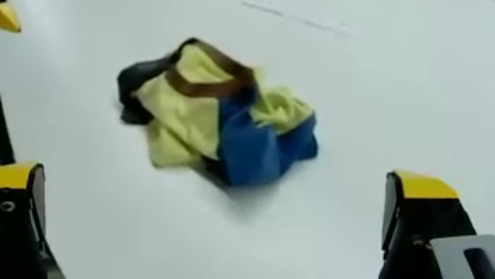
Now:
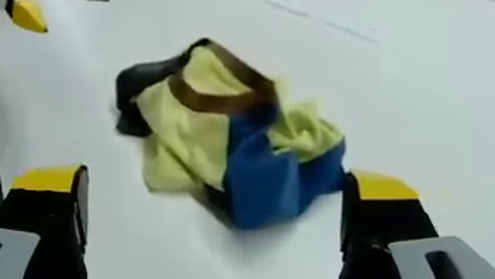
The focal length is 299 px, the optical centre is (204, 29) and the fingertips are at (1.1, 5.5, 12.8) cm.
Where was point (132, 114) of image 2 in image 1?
[134, 106]
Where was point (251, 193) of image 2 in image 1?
[239, 159]
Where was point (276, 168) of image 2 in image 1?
[258, 138]
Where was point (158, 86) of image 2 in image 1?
[155, 80]
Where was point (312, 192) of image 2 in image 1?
[289, 158]
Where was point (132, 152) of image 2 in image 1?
[137, 138]
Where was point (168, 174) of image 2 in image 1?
[169, 151]
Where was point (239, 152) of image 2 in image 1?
[227, 128]
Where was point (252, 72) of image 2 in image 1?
[234, 63]
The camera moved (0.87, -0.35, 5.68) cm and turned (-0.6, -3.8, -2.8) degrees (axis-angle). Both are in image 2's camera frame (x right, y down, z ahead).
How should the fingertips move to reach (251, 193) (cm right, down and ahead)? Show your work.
In image 1: (239, 159)
Lens distortion: too large to triangulate
Depth ≈ 18.7 cm
Right of the camera ≈ 3.3 cm
Down from the camera ≈ 11.6 cm
From the fingertips = (right, down, depth) − fingertips = (3.3, 11.6, 18.7) − (1.1, 5.5, 12.8) = (2.2, 6.1, 5.9) cm
Between the fingers? no
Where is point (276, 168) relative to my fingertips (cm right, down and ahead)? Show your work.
In image 1: (258, 138)
Lens distortion: too large to triangulate
Depth ≈ 19.8 cm
Right of the camera ≈ 5.3 cm
Down from the camera ≈ 10.1 cm
From the fingertips = (right, down, depth) − fingertips = (5.3, 10.1, 19.8) − (1.1, 5.5, 12.8) = (4.2, 4.6, 7.0) cm
Between the fingers? no
